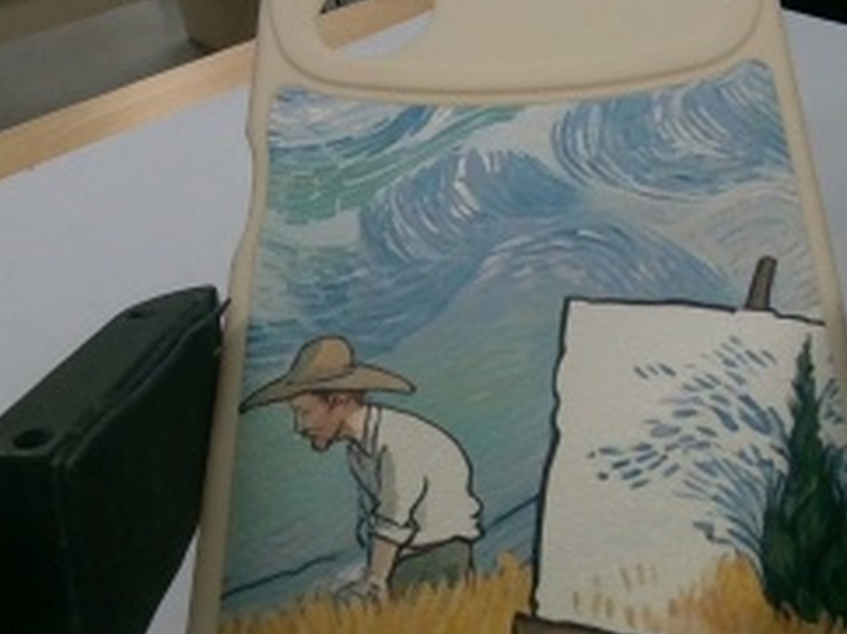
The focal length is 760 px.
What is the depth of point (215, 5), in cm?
187.6
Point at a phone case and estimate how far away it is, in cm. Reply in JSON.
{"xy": [540, 502], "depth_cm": 7.8}
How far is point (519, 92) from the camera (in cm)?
9.9
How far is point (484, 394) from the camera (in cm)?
8.3
